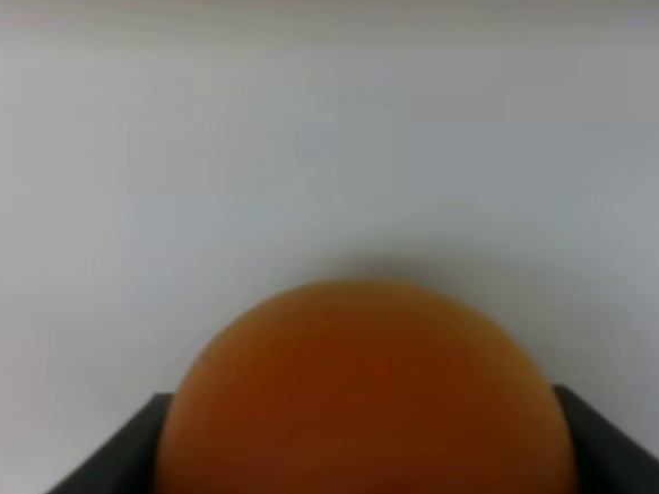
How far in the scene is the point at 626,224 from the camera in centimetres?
14.2

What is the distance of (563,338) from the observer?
0.467ft

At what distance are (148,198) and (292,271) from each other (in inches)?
1.33

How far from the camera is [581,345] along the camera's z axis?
0.14m

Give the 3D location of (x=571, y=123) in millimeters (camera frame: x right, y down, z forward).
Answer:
(50, -26, 142)

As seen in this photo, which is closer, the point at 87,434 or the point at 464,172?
the point at 87,434

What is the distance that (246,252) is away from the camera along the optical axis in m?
0.14

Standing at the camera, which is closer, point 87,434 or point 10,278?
point 87,434

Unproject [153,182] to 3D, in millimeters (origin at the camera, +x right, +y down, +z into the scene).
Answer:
(-37, -14, 144)

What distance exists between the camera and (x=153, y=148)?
0.473 ft

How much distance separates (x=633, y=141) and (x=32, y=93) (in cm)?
12.5

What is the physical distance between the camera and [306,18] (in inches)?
5.64

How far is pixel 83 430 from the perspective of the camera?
10.3 cm

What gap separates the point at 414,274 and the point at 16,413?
89 mm

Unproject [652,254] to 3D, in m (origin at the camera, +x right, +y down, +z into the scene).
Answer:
(0.067, 0.002, 0.142)

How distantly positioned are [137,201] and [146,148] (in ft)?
0.04

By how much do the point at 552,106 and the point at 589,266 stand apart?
3.4 cm

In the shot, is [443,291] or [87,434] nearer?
[87,434]

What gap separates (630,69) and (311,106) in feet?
0.22

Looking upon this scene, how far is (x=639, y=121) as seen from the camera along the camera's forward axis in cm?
14.2

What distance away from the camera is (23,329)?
0.14 m
